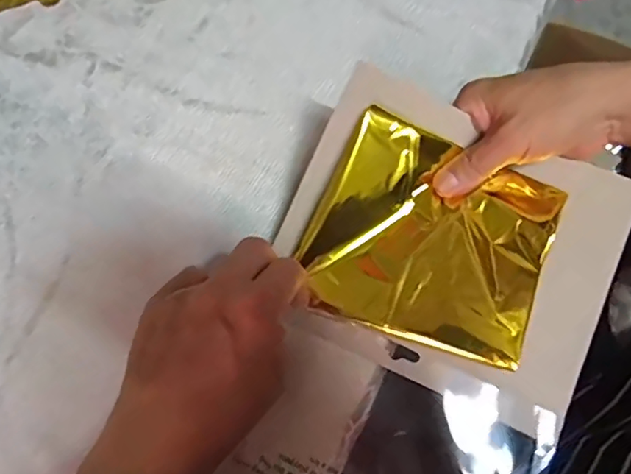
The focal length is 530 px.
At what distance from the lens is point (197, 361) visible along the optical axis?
0.237 metres

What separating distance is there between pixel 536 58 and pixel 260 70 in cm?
86.7

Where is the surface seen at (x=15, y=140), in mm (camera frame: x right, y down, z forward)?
(-225, -72, 399)

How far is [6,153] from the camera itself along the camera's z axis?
395 mm

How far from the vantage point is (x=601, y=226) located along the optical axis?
1.279 feet

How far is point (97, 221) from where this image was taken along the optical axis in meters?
0.373

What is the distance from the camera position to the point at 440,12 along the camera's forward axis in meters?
0.410

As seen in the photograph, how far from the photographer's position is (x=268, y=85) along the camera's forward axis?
403 millimetres

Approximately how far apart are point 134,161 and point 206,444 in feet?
0.765

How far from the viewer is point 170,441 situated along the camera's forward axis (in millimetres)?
220

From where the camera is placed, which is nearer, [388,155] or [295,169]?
[388,155]

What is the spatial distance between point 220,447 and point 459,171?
20.7 cm

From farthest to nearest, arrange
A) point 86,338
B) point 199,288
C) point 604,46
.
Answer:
point 604,46
point 86,338
point 199,288

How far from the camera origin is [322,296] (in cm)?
31.9

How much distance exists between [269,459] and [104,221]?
0.197 meters

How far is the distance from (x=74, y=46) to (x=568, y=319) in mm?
442

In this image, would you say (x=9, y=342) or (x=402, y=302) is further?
(x=9, y=342)

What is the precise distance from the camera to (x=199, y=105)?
0.399 meters

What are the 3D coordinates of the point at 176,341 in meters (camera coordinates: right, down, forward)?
(-0.065, 0.048, 0.247)

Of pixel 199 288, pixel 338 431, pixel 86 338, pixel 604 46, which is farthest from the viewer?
pixel 604 46

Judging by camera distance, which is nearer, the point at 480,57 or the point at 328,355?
the point at 328,355

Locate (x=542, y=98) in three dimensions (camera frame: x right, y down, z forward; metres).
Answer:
(0.124, -0.076, 0.289)

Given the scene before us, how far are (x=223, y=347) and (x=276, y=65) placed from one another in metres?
0.251
